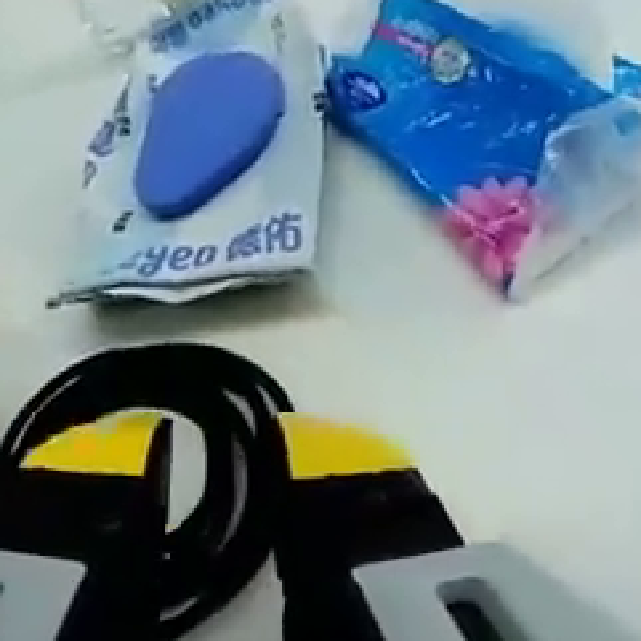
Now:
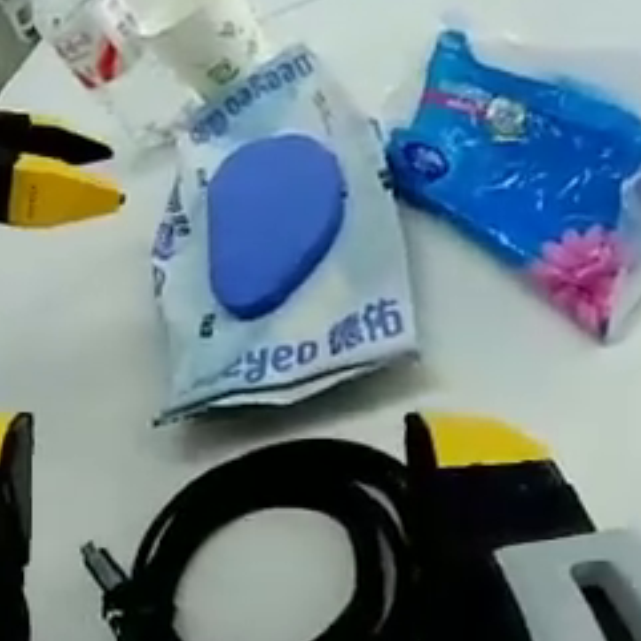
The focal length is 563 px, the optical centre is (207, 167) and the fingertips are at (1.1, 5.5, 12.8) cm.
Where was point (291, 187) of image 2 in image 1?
[230, 100]
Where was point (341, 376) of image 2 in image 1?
[231, 282]
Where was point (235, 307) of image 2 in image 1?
[152, 206]
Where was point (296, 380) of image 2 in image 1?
[188, 280]
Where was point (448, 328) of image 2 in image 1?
[350, 255]
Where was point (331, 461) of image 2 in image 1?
[204, 367]
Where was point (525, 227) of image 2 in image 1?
[445, 168]
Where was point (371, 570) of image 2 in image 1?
[222, 480]
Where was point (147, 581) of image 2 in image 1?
[10, 456]
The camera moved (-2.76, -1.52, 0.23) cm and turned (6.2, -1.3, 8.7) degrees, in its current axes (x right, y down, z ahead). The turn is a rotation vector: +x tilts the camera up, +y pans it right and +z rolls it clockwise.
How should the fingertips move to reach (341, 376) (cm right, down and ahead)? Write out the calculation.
Match in image 1: (231, 282)
Lens distortion: too large to triangulate
Depth ≈ 18.9 cm
Right of the camera ≈ 4.8 cm
Down from the camera ≈ 7.5 cm
Offset = (right, down, depth) - fingertips = (4.8, 7.5, 18.9) - (1.1, 5.5, 12.8) = (3.7, 2.0, 6.1) cm
Is that point where the fingertips would close? no
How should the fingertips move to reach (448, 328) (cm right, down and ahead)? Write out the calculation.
Match in image 1: (350, 255)
Lens distortion: too large to triangulate
Depth ≈ 18.9 cm
Right of the camera ≈ 8.9 cm
Down from the camera ≈ 6.0 cm
Offset = (right, down, depth) - fingertips = (8.9, 6.0, 18.9) - (1.1, 5.5, 12.8) = (7.8, 0.5, 6.1) cm
Is that point where the fingertips would close? no
